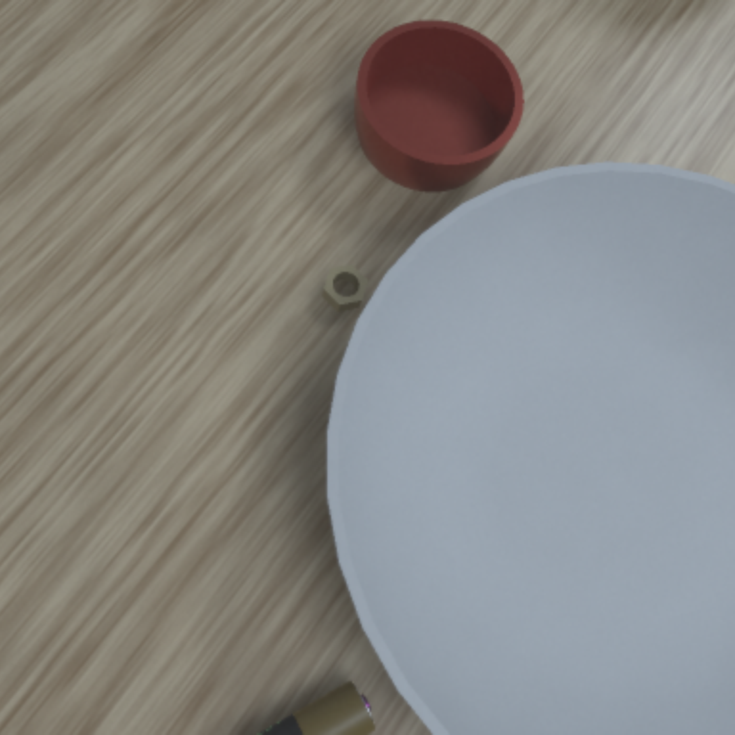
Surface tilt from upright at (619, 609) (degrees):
90 deg
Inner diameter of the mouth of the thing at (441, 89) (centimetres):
5.0 centimeters
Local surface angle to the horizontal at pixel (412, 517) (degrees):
33 deg
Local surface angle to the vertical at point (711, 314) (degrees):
57 deg
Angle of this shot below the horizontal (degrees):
70 deg
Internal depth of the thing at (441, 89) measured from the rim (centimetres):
1.7 centimeters
